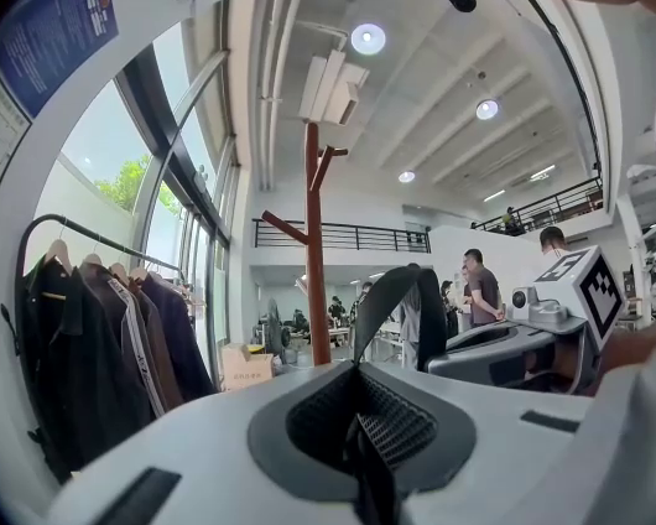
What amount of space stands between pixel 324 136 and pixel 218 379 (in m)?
5.744

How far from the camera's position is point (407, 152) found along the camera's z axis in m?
5.191

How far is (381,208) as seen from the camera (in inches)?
230.43

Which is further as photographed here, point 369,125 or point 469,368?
point 369,125

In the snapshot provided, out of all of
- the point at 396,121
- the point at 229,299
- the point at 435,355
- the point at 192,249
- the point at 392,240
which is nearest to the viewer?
the point at 435,355

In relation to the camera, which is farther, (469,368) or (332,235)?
(332,235)

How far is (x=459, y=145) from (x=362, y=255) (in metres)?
4.734

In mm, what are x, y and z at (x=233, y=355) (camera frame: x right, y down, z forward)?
(-1394, 1325, 2403)

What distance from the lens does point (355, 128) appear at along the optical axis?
14.114 feet

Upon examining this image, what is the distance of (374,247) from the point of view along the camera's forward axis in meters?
5.560

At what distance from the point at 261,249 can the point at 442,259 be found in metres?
5.427

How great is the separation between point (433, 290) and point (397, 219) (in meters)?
6.372

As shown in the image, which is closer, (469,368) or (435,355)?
(469,368)

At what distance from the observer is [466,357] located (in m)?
0.103

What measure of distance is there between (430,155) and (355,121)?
269.6cm

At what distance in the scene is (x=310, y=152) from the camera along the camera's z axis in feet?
1.234

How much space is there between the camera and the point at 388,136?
4.613 meters

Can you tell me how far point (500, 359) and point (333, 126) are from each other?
215.12 inches

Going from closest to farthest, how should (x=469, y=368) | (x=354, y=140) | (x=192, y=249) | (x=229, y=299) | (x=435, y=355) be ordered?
(x=469, y=368) → (x=435, y=355) → (x=192, y=249) → (x=229, y=299) → (x=354, y=140)

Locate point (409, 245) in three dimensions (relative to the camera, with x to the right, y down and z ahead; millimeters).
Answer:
(2679, -580, 5825)

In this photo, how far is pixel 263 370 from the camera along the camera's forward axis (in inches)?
95.11

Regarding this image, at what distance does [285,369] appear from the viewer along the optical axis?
323.6 cm

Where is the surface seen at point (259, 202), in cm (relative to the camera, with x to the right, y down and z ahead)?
(-200.1, -173.9, 522.3)
